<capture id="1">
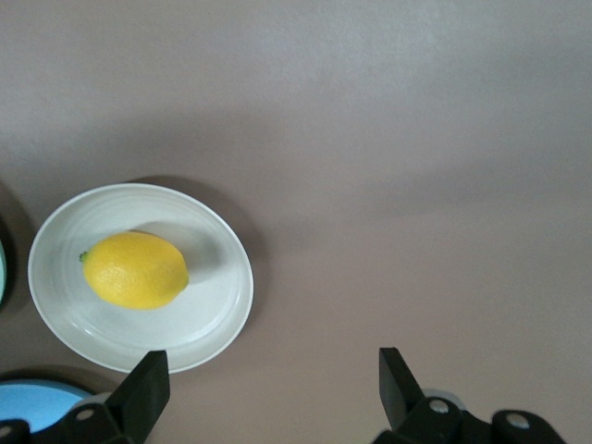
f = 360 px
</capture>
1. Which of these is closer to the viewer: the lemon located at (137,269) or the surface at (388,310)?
I'd say the lemon located at (137,269).
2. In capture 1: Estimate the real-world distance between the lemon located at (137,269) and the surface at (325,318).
They're about 19.7 cm apart.
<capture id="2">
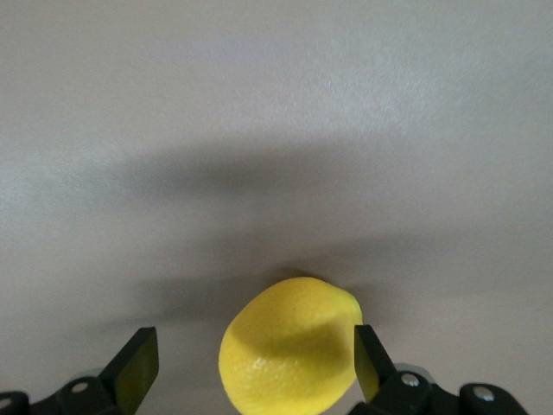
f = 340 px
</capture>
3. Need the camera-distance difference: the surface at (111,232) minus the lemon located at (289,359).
Approximately 4.7 cm.
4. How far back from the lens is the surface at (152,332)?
Looks like 14.4 cm.
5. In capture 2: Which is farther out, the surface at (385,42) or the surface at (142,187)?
Probably the surface at (142,187).
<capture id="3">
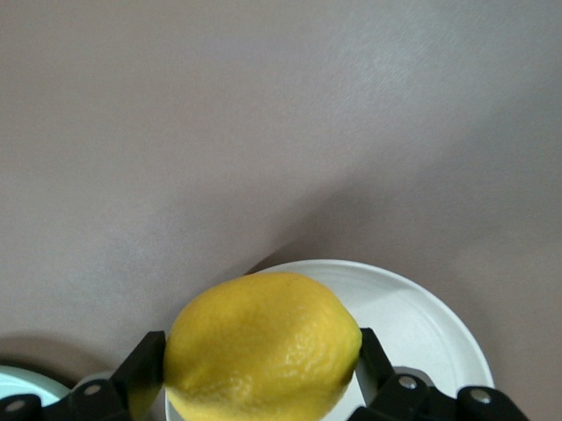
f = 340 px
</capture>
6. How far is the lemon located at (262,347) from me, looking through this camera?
Its depth is about 11.8 cm.
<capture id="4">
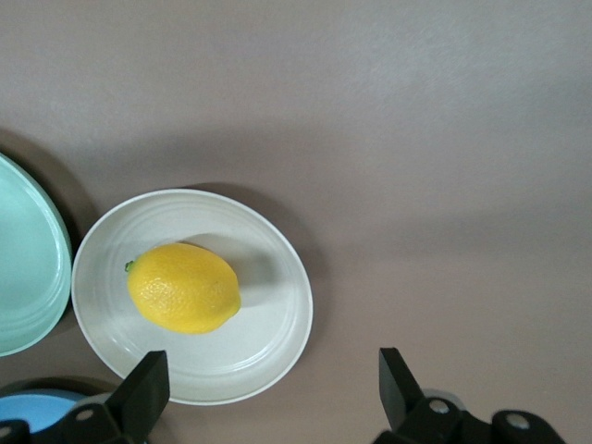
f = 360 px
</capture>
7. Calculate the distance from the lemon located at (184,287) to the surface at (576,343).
I'd say 33.6 cm.
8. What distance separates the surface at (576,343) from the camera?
That's 31.3 cm.
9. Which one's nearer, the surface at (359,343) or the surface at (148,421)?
That's the surface at (148,421).
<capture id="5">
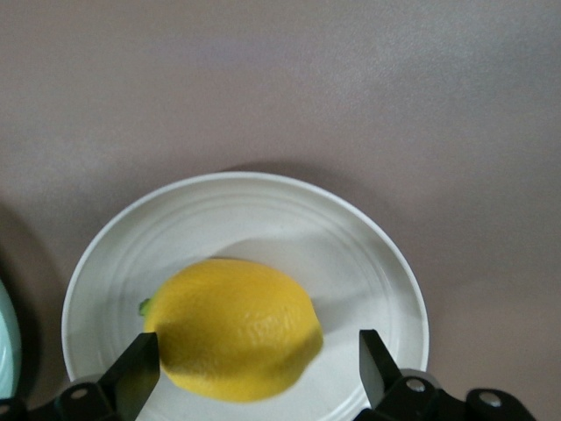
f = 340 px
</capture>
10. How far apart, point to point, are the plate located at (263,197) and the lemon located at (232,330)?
They're about 6.9 cm apart.
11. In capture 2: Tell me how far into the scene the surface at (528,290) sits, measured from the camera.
It's about 17.6 cm away.
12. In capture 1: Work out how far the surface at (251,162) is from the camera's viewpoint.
That's 31.9 cm.
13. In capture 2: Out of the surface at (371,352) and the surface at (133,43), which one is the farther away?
The surface at (133,43) is further away.
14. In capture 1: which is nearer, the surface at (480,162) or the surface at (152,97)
Closer: the surface at (152,97)
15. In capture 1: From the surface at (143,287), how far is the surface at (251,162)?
Straight line: 13.6 cm.
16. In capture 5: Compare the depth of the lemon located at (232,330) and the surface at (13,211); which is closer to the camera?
I'd say the lemon located at (232,330).
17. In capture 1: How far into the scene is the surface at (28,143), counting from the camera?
Close to 29.6 cm.
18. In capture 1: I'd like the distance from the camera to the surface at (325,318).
The camera is 38.0 cm from the surface at (325,318).
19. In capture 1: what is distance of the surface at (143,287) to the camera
The depth is 27.6 cm.
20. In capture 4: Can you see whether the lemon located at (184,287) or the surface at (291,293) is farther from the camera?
The surface at (291,293) is the farther one.
